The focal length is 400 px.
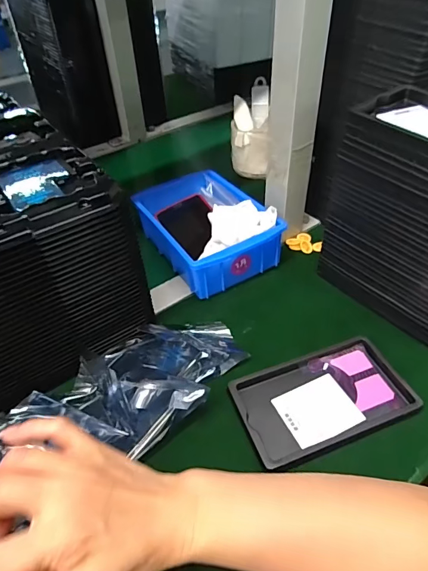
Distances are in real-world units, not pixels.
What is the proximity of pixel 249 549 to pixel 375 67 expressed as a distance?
0.477 m

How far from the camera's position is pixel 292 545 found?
24.5 cm

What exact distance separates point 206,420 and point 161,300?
17.1 centimetres

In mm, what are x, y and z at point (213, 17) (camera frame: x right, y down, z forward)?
(-2, -598, 882)

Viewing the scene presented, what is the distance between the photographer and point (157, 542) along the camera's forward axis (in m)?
0.234

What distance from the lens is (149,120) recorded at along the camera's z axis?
33.45 inches

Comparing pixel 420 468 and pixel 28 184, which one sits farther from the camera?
pixel 28 184

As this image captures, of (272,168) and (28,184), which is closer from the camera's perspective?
(28,184)

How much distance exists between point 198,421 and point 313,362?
13.3cm

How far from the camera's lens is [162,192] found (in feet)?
1.936

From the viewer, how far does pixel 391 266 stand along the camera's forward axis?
1.369 ft

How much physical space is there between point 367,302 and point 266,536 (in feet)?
0.987

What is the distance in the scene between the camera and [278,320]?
46.7 centimetres

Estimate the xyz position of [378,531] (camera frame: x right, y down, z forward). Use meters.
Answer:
(0.102, 0.153, 0.246)

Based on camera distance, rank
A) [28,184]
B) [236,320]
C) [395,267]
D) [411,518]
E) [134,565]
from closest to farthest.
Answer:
[134,565] < [411,518] < [28,184] < [395,267] < [236,320]

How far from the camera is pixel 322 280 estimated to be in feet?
1.661

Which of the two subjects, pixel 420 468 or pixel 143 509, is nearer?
pixel 143 509

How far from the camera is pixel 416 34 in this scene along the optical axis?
396mm

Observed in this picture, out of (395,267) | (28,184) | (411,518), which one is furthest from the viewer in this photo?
(395,267)

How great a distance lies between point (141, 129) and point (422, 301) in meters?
0.659

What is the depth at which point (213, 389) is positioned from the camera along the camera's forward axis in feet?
1.295

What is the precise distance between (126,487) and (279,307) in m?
0.290

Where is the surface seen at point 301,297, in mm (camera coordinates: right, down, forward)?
(109, 14, 493)
